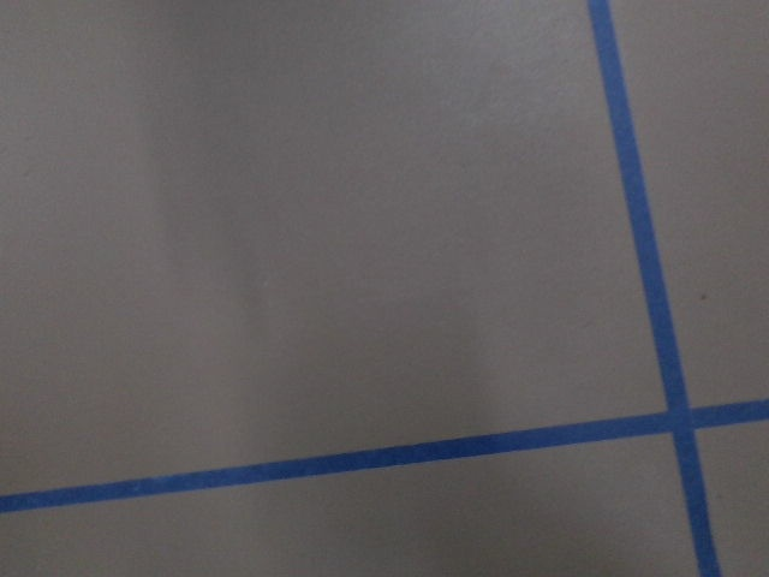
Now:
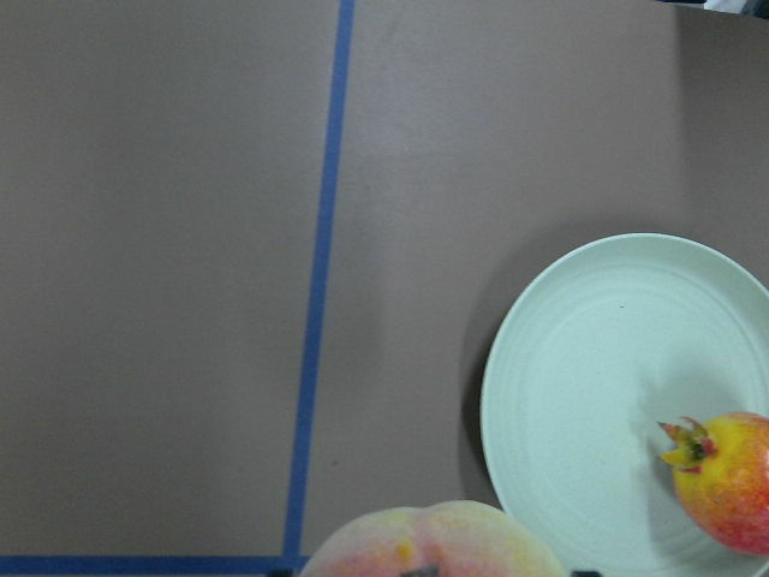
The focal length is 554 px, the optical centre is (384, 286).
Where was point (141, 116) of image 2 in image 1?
out of view
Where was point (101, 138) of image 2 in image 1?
out of view
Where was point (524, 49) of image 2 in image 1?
out of view
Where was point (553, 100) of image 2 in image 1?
out of view
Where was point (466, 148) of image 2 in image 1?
out of view
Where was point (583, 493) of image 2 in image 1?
out of view
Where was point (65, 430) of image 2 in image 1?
[407, 297]
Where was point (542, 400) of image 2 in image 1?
out of view
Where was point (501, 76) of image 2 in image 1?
out of view
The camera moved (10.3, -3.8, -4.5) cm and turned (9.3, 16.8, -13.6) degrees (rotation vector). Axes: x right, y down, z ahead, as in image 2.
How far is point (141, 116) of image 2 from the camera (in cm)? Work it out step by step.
Match in image 1: out of view, so can't triangulate
Estimated depth ≈ 34.3 cm
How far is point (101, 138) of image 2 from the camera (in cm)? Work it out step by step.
Match in image 1: out of view, so can't triangulate
Estimated depth ≈ 33.6 cm
